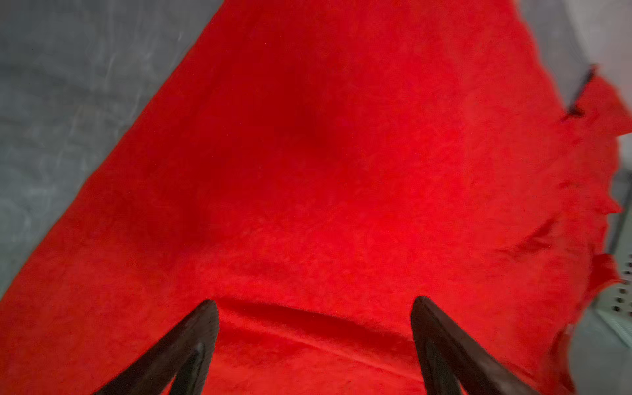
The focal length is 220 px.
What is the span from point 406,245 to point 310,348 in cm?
10.1

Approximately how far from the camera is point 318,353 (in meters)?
0.154

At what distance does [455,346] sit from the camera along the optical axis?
2.54 inches

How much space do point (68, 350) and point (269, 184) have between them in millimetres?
121

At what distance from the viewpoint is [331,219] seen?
0.494ft

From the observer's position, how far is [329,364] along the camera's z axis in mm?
159

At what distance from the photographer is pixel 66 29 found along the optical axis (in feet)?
0.321

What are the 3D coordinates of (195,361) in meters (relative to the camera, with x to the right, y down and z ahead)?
(-0.044, 0.059, 0.080)

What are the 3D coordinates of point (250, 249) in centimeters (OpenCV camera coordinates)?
(-3.9, 3.4, 13.2)

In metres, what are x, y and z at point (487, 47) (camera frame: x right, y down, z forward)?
(0.155, -0.118, 0.199)

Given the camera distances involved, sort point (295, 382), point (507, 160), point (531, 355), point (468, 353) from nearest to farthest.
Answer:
point (468, 353) → point (295, 382) → point (507, 160) → point (531, 355)

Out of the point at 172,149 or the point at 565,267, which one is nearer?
the point at 172,149

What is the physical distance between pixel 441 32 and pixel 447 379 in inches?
8.25

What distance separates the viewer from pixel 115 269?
0.364 feet

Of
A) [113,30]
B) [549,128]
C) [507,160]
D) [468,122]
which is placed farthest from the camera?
[549,128]

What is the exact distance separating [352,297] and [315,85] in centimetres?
14.0

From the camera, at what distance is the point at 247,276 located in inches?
5.22

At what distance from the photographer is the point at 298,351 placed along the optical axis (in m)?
0.148

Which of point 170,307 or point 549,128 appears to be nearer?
point 170,307

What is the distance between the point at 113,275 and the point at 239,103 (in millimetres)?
105

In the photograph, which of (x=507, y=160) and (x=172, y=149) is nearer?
(x=172, y=149)

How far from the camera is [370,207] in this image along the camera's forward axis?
0.532 ft

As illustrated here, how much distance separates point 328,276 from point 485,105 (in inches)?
7.89
